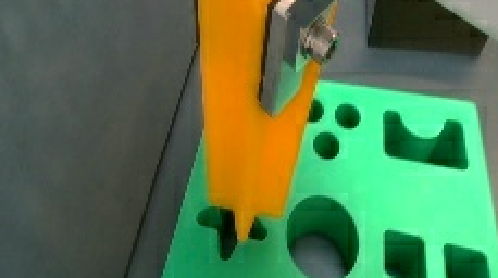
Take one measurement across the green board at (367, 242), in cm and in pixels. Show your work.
Real size ≈ 23.2 cm
Opposite edges: (172, 242), (496, 242)
Size in the image = 496 - 172 = 324 px
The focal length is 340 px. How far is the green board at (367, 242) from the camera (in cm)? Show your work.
Depth = focal length * real size / size in the image = 340 * 23.2 / 324 = 24.3 cm
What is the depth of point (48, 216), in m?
0.278
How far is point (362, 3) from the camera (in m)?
0.445
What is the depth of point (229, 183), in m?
0.189
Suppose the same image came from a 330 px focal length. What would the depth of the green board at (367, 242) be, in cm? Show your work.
Depth = focal length * real size / size in the image = 330 * 23.2 / 324 = 23.6 cm
